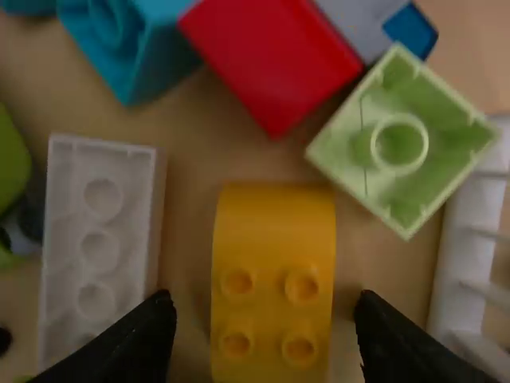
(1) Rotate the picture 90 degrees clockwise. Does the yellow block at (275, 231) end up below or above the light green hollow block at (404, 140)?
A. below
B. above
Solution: B. above
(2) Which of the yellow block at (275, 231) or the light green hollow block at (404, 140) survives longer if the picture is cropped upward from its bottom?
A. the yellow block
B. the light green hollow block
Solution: B. the light green hollow block
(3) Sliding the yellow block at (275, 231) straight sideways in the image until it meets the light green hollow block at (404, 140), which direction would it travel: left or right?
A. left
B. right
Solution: B. right
